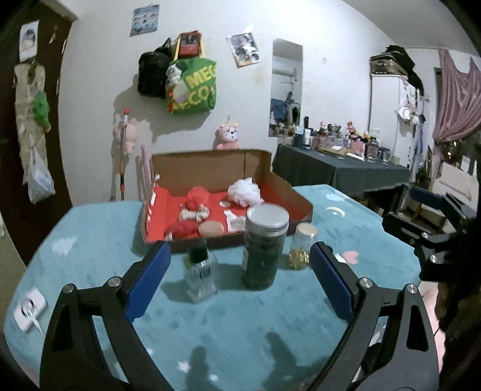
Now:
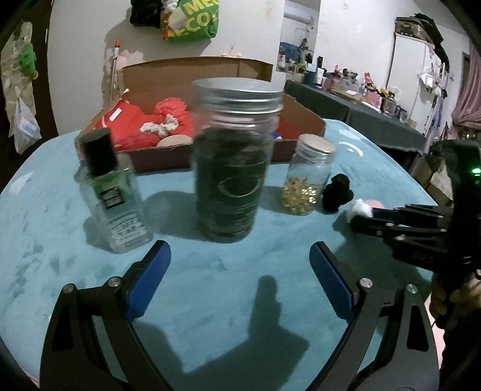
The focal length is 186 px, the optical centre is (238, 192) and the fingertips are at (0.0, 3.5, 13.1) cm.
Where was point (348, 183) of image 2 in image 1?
[327, 247]
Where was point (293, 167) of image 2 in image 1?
[294, 243]
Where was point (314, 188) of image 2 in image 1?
[307, 253]
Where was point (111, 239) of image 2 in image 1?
[197, 296]
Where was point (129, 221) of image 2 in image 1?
[209, 284]
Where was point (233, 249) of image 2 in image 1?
[266, 293]
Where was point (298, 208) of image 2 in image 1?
[299, 266]
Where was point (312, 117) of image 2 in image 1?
[304, 202]
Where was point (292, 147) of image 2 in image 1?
[293, 227]
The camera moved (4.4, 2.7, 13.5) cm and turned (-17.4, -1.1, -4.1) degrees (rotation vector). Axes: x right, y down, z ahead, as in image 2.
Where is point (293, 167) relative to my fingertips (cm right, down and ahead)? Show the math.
Same point in image 1: (294, 243)
Lens distortion: too large to triangulate
Depth ≈ 17.9 cm
Right of the camera = (x − centre x) × depth / focal length = (293 − 238) × 17.9 / 186 = 5.3 cm
Down from the camera = (y − centre y) × depth / focal length = (167 − 192) × 17.9 / 186 = -2.4 cm
Offset = (right, down, depth) − fingertips = (5.3, -2.4, 17.9) − (0.0, 3.5, 13.1) = (5.3, -5.9, 4.8) cm
Between the fingers? no
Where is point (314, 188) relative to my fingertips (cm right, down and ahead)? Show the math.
Same point in image 1: (307, 253)
Lens distortion: too large to triangulate
Depth ≈ 17.5 cm
Right of the camera ≈ 7.5 cm
Down from the camera ≈ -0.4 cm
Offset = (right, down, depth) − fingertips = (7.5, -0.4, 17.5) − (0.0, 3.5, 13.1) = (7.5, -3.9, 4.4) cm
Between the fingers? no
